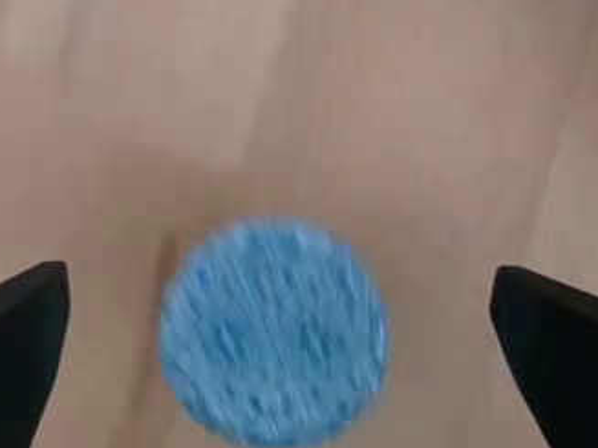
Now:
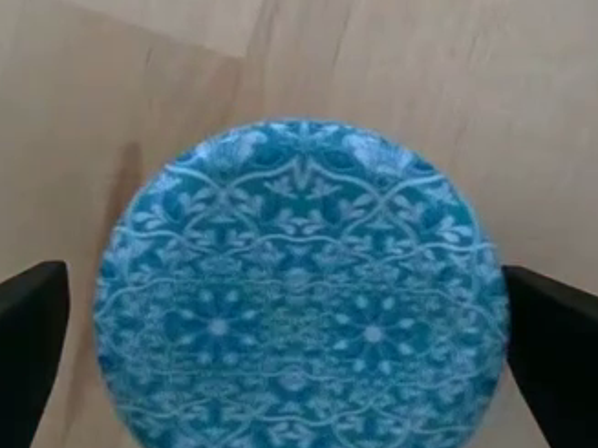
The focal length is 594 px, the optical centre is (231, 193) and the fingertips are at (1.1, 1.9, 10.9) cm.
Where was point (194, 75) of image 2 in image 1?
[208, 184]
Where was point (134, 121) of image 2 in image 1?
[171, 217]
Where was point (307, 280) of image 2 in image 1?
[277, 315]
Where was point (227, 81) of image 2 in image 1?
[229, 188]
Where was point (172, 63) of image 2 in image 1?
[194, 176]
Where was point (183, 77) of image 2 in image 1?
[201, 185]
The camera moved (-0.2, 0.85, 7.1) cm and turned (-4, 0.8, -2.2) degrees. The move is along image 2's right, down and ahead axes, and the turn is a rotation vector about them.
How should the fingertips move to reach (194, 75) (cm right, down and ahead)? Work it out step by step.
In image 1: (208, 184)
Lens distortion: small
Corrected for the turn = (208, 184) rotated by (4, -0.8, 2.2) degrees = (201, 141)
Disparity in y = 141 - 75 = 66 px
Pixels from centre = 141 - 193 = -52 px
Depth = (focal length * move down - pixels from centre * move ahead) / disparity = (594 * 0.85 - (-52) * 7.1) / 66 = (504.9 - (-369.2)) / 66 = 874.1 / 66 = 13.2 cm
Right of the camera = (x - centre x) * depth / focal length = (194 - 231) * 13.2 / 594 = -0.8 cm
Down from the camera = (y - centre y) * depth / focal length = (75 - 193) * 13.2 / 594 = -2.6 cm
Offset = (right, down, depth) - fingertips = (-0.8, -2.6, 13.2) - (1.1, 1.9, 10.9) = (-1.9, -4.5, 2.3) cm
Between the fingers? no
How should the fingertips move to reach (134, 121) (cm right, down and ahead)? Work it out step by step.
In image 1: (171, 217)
Lens distortion: small
Corrected for the turn = (171, 217) rotated by (4, -0.8, 2.2) degrees = (163, 173)
Disparity in y = 173 - 121 = 52 px
Pixels from centre = 173 - 193 = -20 px
Depth = (focal length * move down - pixels from centre * move ahead) / disparity = (594 * 0.85 - (-20) * 7.1) / 52 = (504.9 - (-142)) / 52 = 646.9 / 52 = 12.4 cm
Right of the camera = (x - centre x) * depth / focal length = (134 - 231) * 12.4 / 594 = -2.0 cm
Down from the camera = (y - centre y) * depth / focal length = (121 - 193) * 12.4 / 594 = -1.5 cm
Offset = (right, down, depth) - fingertips = (-2.0, -1.5, 12.4) - (1.1, 1.9, 10.9) = (-3.1, -3.4, 1.5) cm
Between the fingers? no
